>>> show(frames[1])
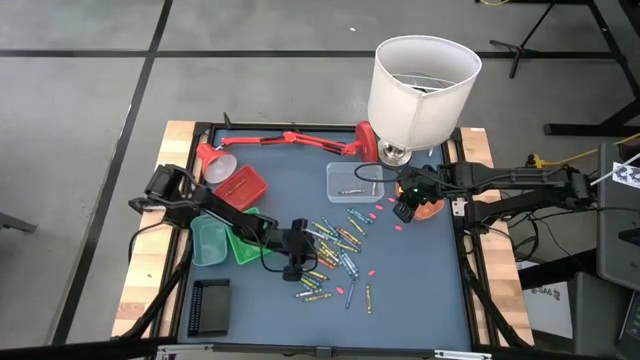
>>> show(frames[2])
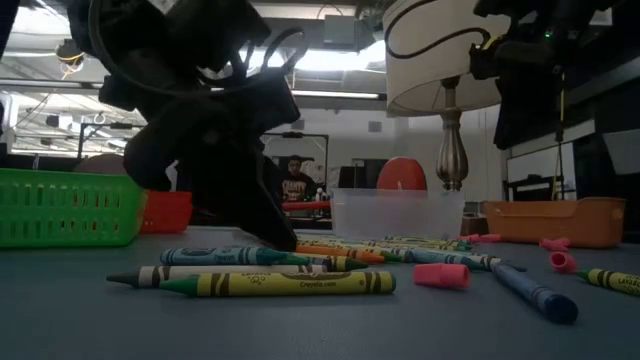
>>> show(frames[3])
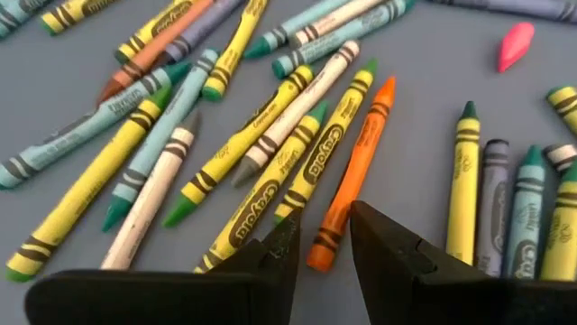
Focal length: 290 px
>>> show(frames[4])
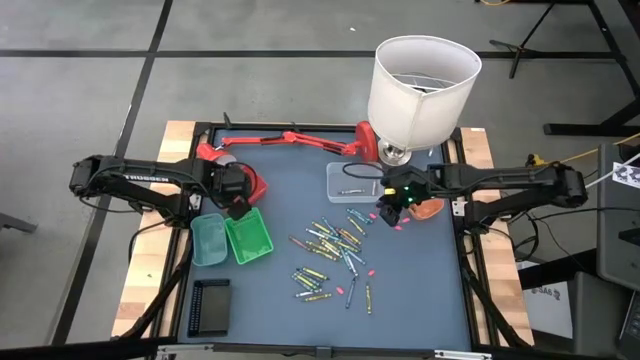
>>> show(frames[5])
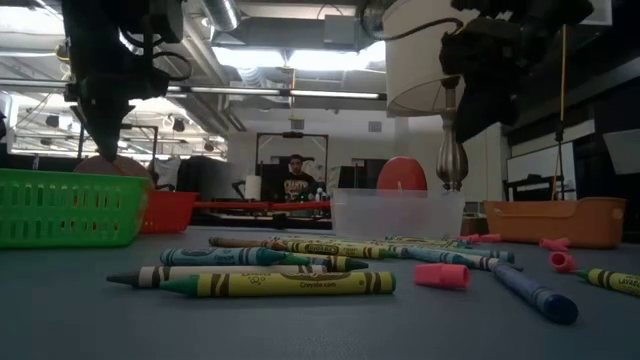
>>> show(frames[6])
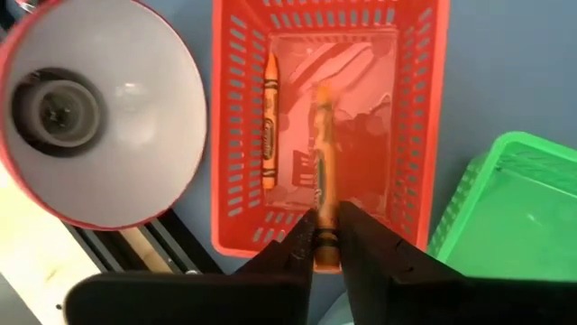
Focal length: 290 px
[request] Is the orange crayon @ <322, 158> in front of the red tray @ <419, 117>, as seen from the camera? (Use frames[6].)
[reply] Yes
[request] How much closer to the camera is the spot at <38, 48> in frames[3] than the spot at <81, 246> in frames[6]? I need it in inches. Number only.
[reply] 3.8
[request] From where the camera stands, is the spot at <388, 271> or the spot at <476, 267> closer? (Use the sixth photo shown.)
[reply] spot at <388, 271>
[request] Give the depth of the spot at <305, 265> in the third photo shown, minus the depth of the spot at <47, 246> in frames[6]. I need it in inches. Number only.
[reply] -5.7
